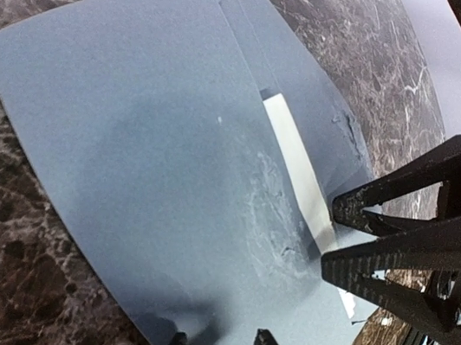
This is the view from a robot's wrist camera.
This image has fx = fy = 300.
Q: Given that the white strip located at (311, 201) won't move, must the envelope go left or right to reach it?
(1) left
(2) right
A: (2) right
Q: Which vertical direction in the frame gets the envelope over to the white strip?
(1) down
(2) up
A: (1) down
